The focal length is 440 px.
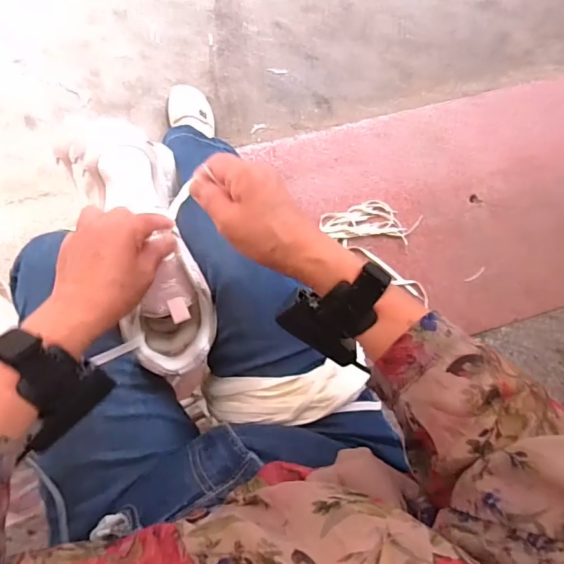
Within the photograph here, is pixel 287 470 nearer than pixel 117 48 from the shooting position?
Yes

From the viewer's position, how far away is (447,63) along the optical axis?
3.261ft

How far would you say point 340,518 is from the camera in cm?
23.4

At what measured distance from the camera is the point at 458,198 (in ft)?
3.133

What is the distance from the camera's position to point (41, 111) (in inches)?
33.83

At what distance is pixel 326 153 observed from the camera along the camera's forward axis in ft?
3.009

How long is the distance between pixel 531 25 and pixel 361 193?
0.578 metres

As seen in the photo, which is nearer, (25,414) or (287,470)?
(25,414)

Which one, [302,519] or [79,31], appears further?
[79,31]

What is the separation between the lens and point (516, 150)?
102.7 centimetres

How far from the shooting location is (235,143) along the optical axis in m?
0.903

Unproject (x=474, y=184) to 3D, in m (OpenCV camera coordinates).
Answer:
(0.423, -0.215, 0.969)

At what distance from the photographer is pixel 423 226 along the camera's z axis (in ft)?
3.098

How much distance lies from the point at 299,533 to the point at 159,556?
8.6 centimetres

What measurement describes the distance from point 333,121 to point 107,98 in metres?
0.462

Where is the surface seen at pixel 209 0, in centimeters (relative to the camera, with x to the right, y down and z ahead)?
(-15.1, -58.8, 92.1)

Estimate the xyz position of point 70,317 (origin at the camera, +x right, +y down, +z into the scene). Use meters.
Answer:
(-0.139, 0.024, 0.290)

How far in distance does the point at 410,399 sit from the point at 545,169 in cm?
97.1

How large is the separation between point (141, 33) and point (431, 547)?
3.288 feet

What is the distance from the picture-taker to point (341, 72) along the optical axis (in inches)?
37.69

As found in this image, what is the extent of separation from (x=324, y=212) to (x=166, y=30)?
49.5 cm

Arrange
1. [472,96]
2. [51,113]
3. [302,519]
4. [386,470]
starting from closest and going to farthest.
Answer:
[302,519], [386,470], [51,113], [472,96]

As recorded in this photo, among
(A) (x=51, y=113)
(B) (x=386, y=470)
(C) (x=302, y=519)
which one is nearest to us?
(C) (x=302, y=519)
